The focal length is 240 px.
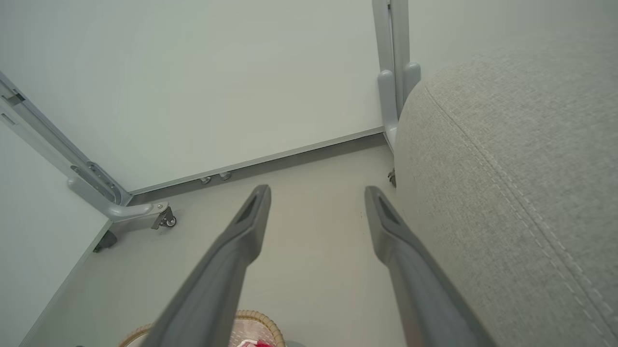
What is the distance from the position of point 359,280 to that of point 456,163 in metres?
0.335

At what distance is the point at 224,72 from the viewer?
0.586m

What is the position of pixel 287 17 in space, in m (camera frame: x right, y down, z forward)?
(-0.047, -0.343, 0.512)

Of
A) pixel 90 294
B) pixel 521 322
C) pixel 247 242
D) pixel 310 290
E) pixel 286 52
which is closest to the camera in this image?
pixel 247 242

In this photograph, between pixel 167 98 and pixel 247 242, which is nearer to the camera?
pixel 247 242

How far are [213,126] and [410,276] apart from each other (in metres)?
0.705

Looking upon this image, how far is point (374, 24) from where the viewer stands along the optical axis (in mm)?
520

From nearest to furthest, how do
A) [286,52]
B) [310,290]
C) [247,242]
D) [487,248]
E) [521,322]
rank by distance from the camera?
[247,242], [521,322], [487,248], [310,290], [286,52]

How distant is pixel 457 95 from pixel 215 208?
71.2 centimetres

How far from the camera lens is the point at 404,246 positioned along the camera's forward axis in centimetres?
7.7

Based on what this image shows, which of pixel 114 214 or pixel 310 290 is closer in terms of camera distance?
pixel 310 290

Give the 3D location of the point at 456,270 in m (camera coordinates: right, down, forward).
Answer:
(0.121, 0.079, 0.190)

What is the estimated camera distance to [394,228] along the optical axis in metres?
0.083

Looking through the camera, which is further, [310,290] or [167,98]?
[167,98]

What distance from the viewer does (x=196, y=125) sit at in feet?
2.228

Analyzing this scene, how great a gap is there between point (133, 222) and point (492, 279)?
40.17 inches

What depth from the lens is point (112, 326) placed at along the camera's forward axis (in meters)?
0.553

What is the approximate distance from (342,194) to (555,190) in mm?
504

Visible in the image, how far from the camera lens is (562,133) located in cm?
15.2

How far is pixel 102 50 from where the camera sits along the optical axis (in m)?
0.545

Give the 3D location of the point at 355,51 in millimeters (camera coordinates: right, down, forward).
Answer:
(111, -289, 556)

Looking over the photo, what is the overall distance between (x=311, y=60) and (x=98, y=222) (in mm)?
789

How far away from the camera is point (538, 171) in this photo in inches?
5.83
